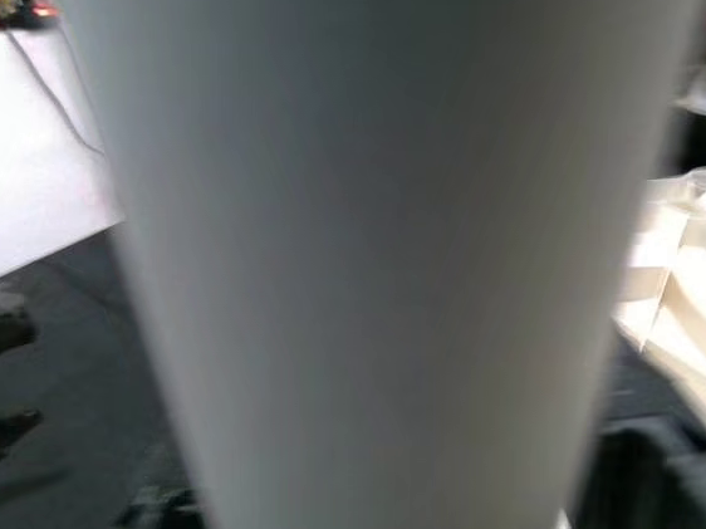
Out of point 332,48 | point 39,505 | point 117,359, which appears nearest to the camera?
point 332,48

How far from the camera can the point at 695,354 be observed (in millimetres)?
333

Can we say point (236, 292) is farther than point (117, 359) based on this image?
No

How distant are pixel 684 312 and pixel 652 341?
0.047 meters

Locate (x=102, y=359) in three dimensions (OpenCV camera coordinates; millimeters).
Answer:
(-182, 69, 365)

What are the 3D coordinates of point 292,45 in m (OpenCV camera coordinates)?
(-0.004, -0.016, 0.037)

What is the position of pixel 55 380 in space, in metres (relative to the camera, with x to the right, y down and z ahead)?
(-0.206, 0.080, 0.348)

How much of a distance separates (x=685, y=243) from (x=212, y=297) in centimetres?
46.8

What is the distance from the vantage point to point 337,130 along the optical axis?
0.039m

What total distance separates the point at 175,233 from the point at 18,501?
31.2 centimetres

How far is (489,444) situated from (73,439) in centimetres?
32.4

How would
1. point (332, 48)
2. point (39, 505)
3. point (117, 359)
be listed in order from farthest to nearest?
point (117, 359) → point (39, 505) → point (332, 48)

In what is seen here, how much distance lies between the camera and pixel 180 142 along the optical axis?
0.040m

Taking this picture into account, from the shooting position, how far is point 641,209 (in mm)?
51

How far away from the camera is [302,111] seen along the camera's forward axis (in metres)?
0.038

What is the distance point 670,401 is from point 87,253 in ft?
1.767

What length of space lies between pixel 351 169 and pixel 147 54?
0.018 metres

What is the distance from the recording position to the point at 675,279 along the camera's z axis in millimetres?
398

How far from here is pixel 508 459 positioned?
5.6 centimetres

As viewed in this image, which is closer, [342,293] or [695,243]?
[342,293]

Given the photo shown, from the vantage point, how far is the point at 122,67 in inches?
1.55

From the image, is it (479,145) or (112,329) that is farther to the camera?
(112,329)

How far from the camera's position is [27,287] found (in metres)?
0.456
